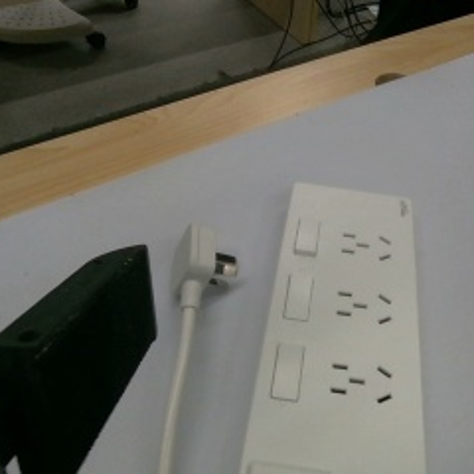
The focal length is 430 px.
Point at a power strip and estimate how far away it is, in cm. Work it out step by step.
Pixel: (340, 336)
Opposite edges: (267, 328), (417, 328)
Span in the image = 417 - 267 = 150 px
True span ≈ 8.4 cm
Depth = focal length * true span / span in the image = 430 * 8.4 / 150 = 24.1 cm
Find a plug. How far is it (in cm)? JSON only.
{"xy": [202, 259], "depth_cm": 24.6}
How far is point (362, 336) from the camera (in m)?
0.23
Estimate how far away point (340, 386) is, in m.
0.22
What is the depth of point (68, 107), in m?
1.38
